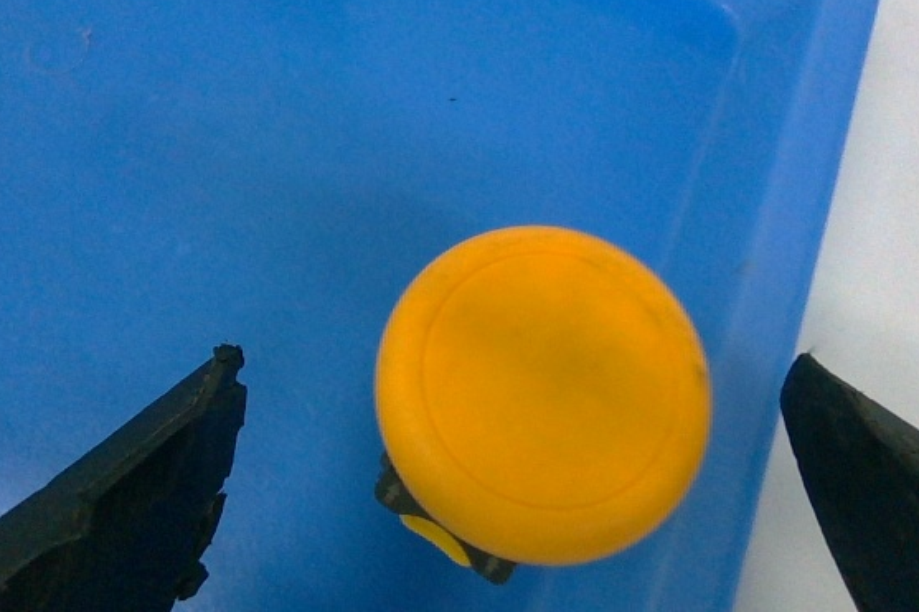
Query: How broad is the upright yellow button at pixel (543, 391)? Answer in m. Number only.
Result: 0.038
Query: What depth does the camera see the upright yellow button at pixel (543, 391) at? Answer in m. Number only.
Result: 0.073
